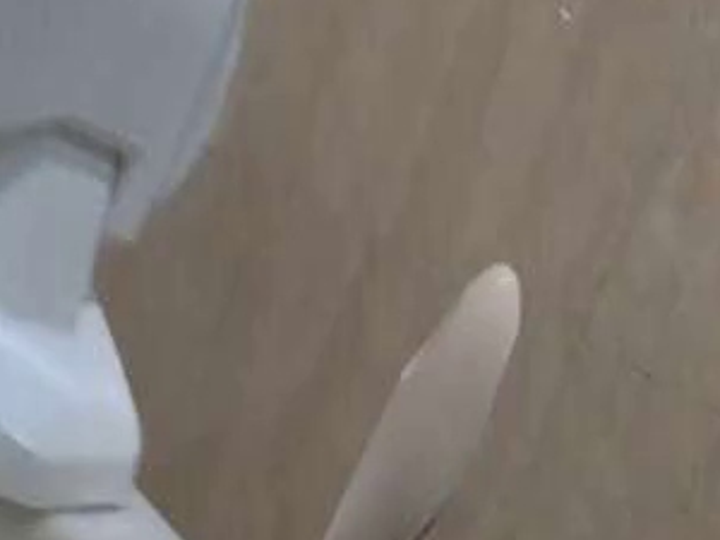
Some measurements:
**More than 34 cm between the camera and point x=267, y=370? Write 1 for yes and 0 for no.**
1

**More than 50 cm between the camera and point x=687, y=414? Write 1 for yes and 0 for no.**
1

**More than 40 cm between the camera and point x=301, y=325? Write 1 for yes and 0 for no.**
1

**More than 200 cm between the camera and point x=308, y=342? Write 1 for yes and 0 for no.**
0

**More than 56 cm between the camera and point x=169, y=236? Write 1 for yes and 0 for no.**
1

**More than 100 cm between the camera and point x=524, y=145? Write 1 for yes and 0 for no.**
0

